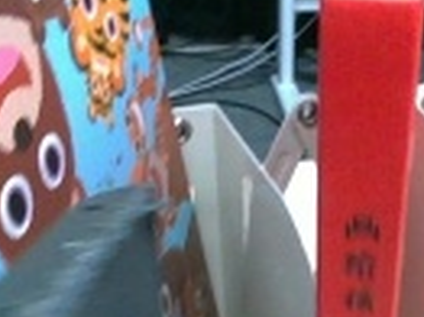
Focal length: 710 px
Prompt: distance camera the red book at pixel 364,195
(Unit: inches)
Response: 3.3 in

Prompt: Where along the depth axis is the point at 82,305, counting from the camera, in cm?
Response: 7.0 cm

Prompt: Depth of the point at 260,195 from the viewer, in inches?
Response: 8.7 in

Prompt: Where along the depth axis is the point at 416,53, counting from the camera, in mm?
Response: 75 mm

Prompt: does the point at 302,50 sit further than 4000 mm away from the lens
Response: No

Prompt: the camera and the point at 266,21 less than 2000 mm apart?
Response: No

